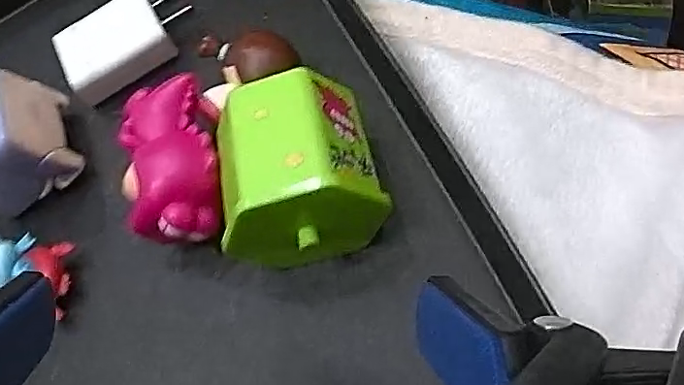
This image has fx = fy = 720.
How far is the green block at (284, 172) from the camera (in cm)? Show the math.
Real size ≈ 5.1 cm
Endpoints: (221, 193), (370, 145)
Size in the image = √((370 - 221)² + (193 - 145)²) = 157 px
Depth = focal length · real size / size in the image = 720 · 5.1 / 157 = 23.4 cm
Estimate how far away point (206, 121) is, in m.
0.27
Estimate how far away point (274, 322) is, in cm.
24.5
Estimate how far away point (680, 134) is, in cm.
21.8
